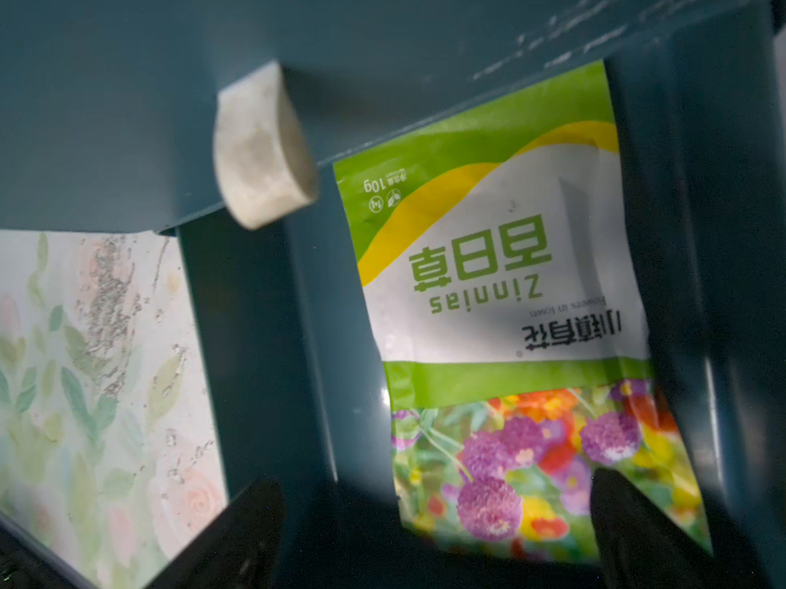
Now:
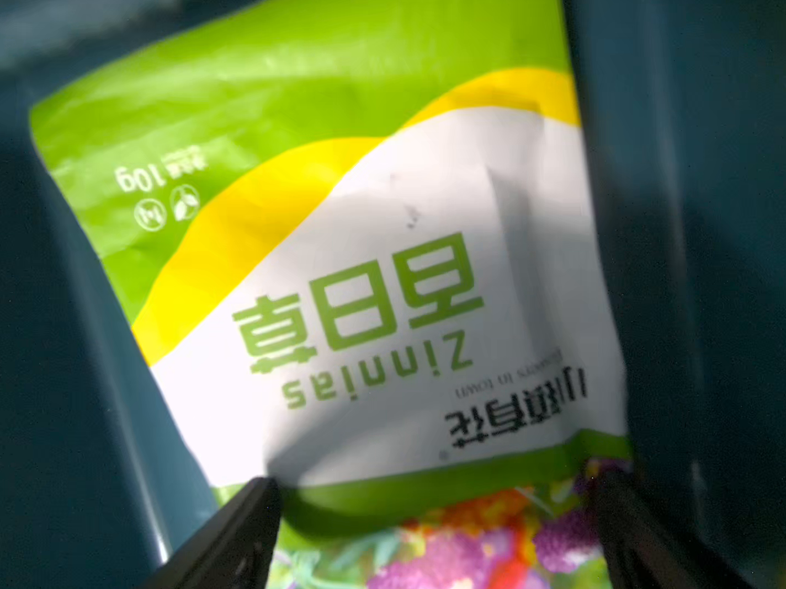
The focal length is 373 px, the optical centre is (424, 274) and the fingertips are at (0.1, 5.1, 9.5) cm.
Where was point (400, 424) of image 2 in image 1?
[494, 330]
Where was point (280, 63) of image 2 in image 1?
[450, 126]
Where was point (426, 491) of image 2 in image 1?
[506, 377]
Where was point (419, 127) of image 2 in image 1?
[521, 156]
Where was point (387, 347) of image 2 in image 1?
[491, 280]
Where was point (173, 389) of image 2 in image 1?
[372, 300]
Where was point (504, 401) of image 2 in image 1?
[561, 323]
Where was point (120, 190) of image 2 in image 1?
[364, 191]
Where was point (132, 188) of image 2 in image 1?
[370, 190]
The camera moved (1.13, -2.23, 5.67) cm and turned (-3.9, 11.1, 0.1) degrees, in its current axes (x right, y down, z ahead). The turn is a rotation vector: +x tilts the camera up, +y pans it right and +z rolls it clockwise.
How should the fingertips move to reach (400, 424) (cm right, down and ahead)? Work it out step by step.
Match in image 1: (494, 330)
Lens distortion: small
Corrected for the turn = (494, 330) rotated by (3.9, -11.1, -0.1) degrees = (421, 303)
Shift in y = 303 − 424 = -121 px
Pixels from centre = 303 − 274 = 29 px
Depth = (focal length × move down − pixels from centre × move ahead) ÷ shift = (373 × (-2.23) − 29 × 5.67) ÷ (-121) = (-831.79 − 164.43) ÷ (-121) = -996.22 ÷ (-121) = 8.2 cm
Right of the camera ≈ -0.6 cm
Down from the camera ≈ 3.1 cm
Offset = (right, down, depth) − fingertips = (-0.6, 3.1, 8.2) − (0.1, 5.1, 9.5) = (-0.7, -2.0, -1.3) cm
Would closing now pinch that exact spot? no
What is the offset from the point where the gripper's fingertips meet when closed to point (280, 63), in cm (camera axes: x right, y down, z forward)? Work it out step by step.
Match in image 1: (450, 126)
Lens distortion: small
Corrected for the turn = (450, 126) rotated by (3.9, -11.1, -0.1) degrees = (377, 95)
Shift in x = 377 − 280 = 97 px
Pixels from centre = 377 − 424 = -47 px
Depth = (focal length × move right − pixels from centre × move ahead) ÷ shift = (373 × 1.13 − (-47) × 5.67) ÷ 97 = (421.49 − (-266.49)) ÷ 97 = 687.98 ÷ 97 = 7.1 cm
Right of the camera ≈ -2.8 cm
Down from the camera ≈ -3.7 cm
Offset = (right, down, depth) − fingertips = (-2.8, -3.7, 7.1) − (0.1, 5.1, 9.5) = (-2.9, -8.8, -2.4) cm
Would closing now pinch that exact spot? no
